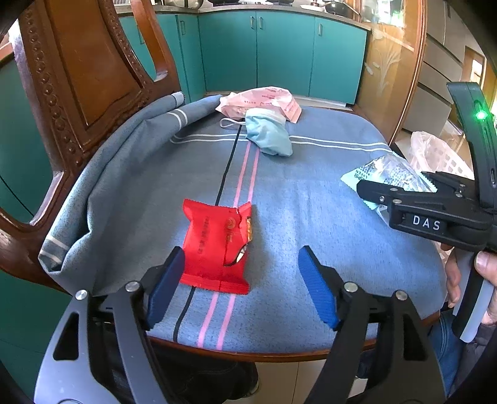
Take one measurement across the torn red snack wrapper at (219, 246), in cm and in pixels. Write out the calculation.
Actual size: about 5.2 cm
Endpoints: (183, 245), (246, 248)
Size in pixels = sqrt((246 - 183)^2 + (248 - 245)^2) = 63 px
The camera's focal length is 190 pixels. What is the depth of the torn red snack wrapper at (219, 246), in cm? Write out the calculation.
Depth = focal length * actual size / size in pixels = 190 * 5.2 / 63 = 15.7 cm
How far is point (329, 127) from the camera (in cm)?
28.4
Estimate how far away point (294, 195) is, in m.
0.206
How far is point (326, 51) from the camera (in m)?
0.985
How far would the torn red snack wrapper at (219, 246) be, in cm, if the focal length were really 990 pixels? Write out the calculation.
Depth = focal length * actual size / size in pixels = 990 * 5.2 / 63 = 81.7 cm
